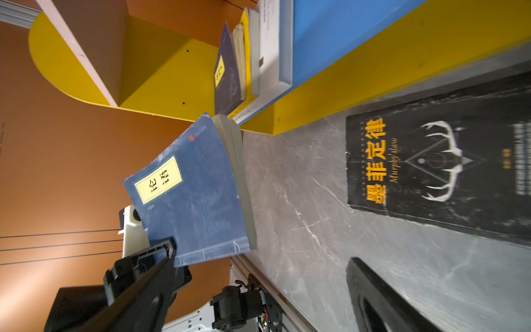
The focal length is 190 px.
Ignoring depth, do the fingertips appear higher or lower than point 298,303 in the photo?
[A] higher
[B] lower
[A] higher

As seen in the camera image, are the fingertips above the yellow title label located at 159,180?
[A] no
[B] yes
[A] no

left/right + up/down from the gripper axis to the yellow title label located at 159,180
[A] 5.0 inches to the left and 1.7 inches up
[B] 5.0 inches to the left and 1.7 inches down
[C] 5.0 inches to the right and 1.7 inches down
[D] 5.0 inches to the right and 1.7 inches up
[B] 5.0 inches to the left and 1.7 inches down

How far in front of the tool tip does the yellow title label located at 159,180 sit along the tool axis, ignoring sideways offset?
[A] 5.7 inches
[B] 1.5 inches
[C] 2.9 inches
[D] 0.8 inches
[A] 5.7 inches

